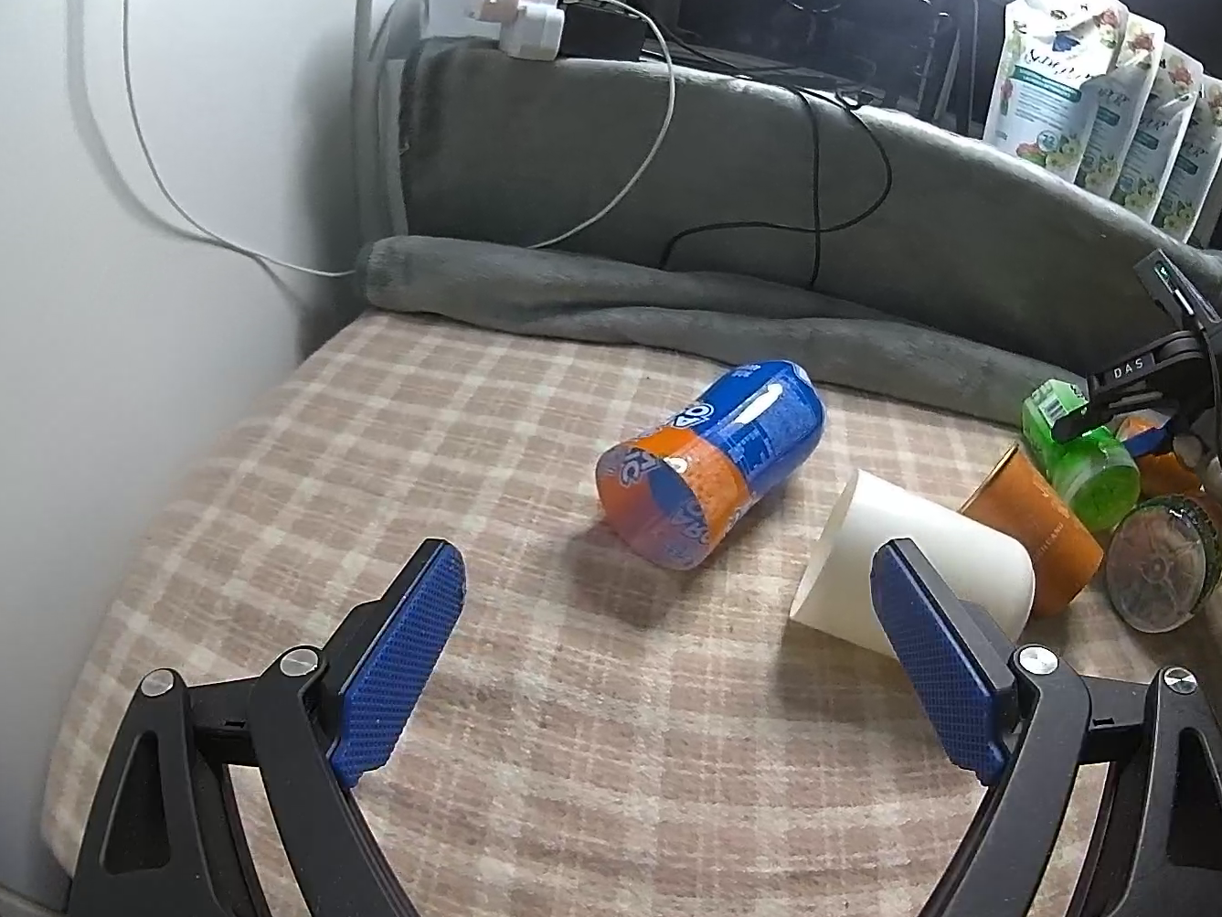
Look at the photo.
Q: Length of the blue-and-orange cup at x=712, y=459? [cm]
A: Around 12.5 centimeters.
Q: If I'm looking through this camera, how far away is the white cup at x=960, y=555? [cm]
A: Around 19.6 centimeters.
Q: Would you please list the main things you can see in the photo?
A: Cups, plastic containers, cables, pouches, checked cloth, grey fabric, gripper jaws
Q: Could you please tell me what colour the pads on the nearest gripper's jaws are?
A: The pads on the gripper's jaws are blue.
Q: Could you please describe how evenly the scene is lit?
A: Uneven, with darker areas and shadows
Q: How far from the blue-and-orange cup at x=712, y=459 is the white cup at x=960, y=555? [cm]
A: Around 11.2 centimeters.
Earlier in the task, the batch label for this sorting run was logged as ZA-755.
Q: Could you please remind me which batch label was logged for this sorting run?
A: The batch label logged for this sorting run was ZA-755.
